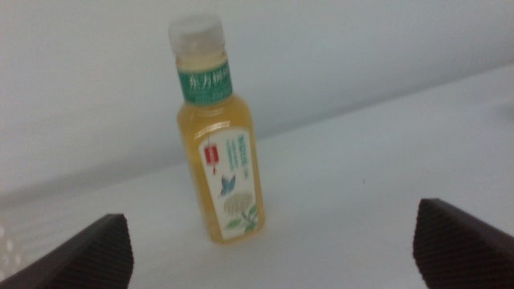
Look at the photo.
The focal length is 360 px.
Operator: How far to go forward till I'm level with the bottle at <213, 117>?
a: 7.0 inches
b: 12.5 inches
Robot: a: 7.0 inches
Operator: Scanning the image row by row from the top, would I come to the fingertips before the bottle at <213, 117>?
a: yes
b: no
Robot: b: no
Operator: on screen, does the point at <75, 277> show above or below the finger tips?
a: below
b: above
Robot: a: below
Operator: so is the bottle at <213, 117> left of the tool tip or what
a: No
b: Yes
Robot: b: Yes
